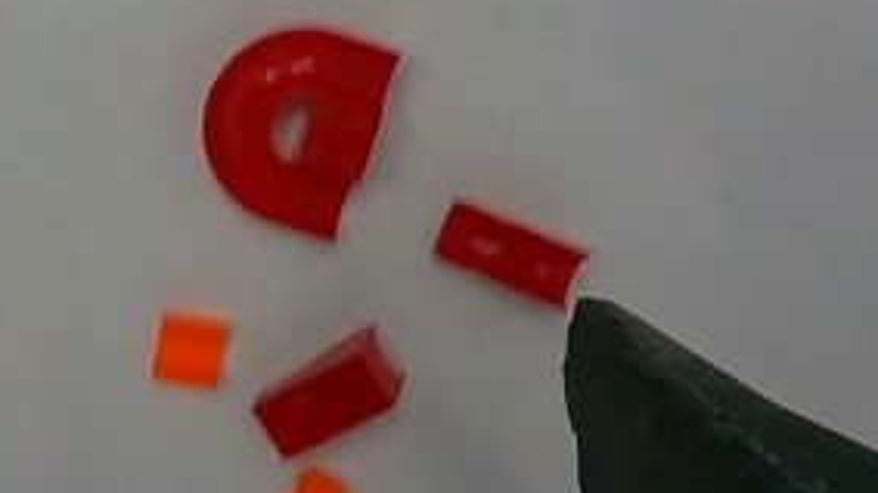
Q: From the camera's view, which side of the short red brick at <330, 389> faces away from the thin red bar, left or right, so a sideways reach there won't hit the thin red bar?
A: left
Q: Which way, right or left, should the view swing so the shot moves off the thin red bar and onto the short red brick at <330, 389>?
A: left
